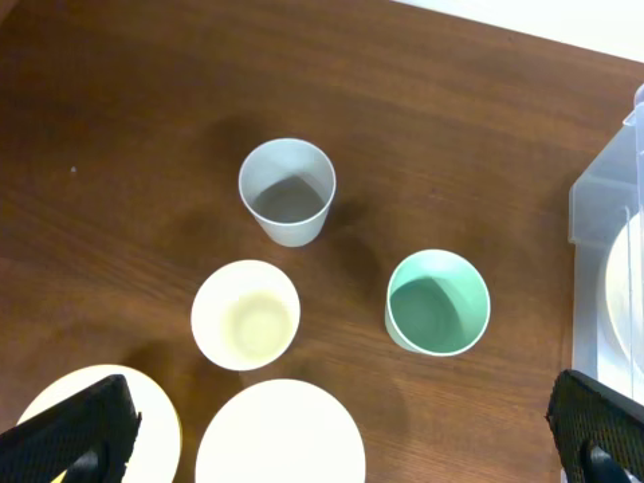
- what sideways move puts the gripper in line with the green cup?
- Right by 0.081m.
- In gripper-forward terms, how far away is the green cup from the tips?
- 0.256m.
